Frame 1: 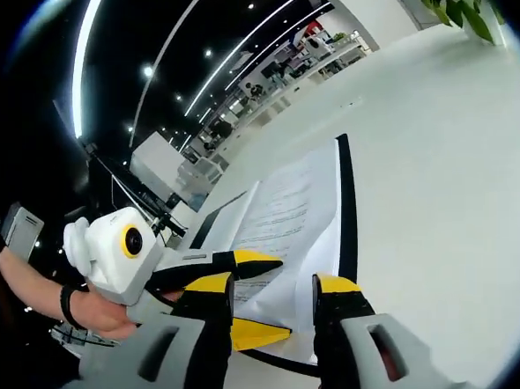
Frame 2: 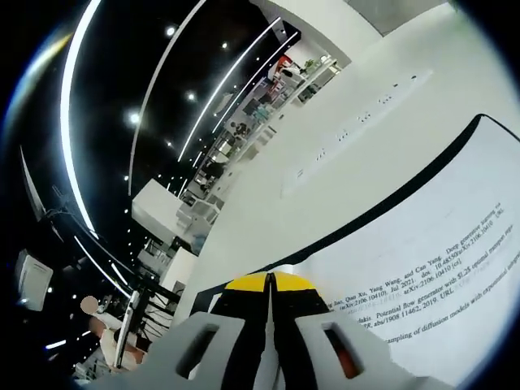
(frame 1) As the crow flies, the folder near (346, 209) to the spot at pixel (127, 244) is 20 cm.
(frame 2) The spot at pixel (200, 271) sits 39 cm from the camera.
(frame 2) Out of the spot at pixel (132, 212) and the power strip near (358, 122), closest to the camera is the power strip near (358, 122).
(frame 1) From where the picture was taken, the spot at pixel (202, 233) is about 50 cm away.
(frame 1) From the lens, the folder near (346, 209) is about 17 cm away.
